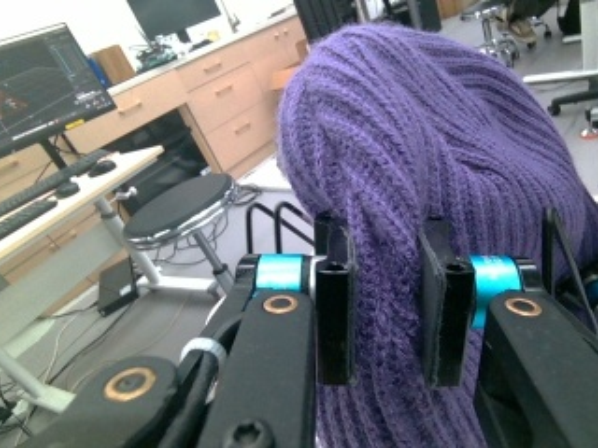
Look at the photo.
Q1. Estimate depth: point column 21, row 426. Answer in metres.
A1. It's roughly 1.503 m from the lens.

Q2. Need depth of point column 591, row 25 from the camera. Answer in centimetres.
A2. I'd say 192.3 cm.

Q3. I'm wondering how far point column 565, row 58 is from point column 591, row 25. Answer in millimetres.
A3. 614 mm

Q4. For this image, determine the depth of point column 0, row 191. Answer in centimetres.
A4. I'd say 204.0 cm.

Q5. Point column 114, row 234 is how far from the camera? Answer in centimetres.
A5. Its depth is about 177.1 cm.

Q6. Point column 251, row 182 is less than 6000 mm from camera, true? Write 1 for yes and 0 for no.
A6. 1

